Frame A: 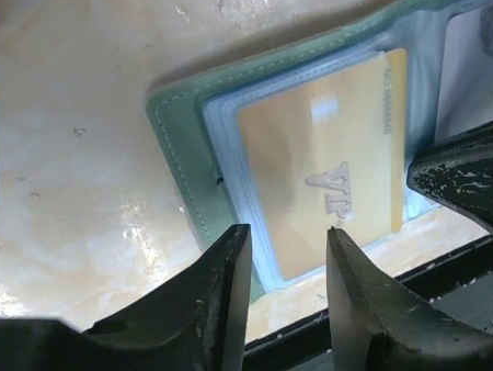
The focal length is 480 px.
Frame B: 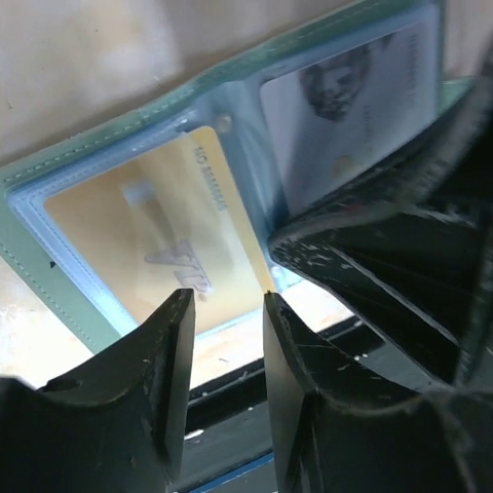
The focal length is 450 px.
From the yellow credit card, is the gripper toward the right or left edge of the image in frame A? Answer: left
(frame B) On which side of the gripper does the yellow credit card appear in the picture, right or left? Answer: left
